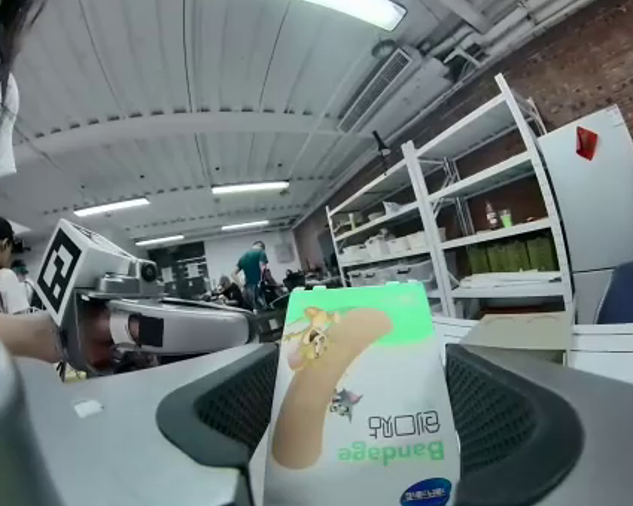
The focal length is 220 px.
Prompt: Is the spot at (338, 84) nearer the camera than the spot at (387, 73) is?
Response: No.

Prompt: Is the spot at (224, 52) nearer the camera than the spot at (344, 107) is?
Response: Yes.

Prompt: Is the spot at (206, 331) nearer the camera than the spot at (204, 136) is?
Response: Yes.

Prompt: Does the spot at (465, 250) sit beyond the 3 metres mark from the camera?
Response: No.

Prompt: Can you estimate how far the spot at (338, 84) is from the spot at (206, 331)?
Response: 2.57 metres.

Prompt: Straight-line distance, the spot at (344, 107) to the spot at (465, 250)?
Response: 2.16 metres.

